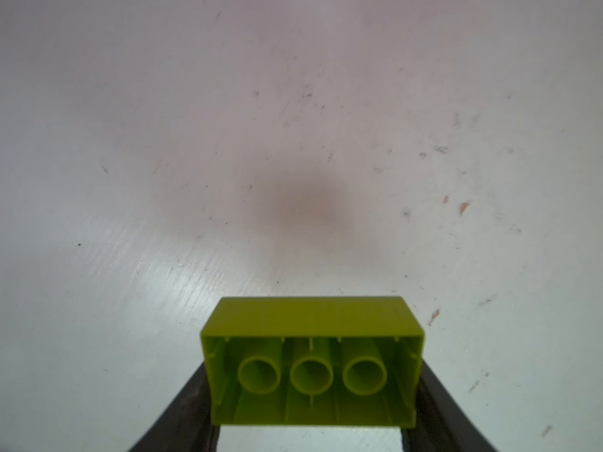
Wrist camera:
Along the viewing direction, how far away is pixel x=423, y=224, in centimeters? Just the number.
14.7
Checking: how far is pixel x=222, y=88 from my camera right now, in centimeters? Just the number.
12.6
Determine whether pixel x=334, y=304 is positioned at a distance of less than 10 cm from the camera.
yes
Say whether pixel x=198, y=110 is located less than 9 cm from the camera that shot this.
no
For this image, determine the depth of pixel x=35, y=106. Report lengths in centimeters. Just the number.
11.9
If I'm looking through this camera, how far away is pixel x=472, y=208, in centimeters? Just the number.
14.9
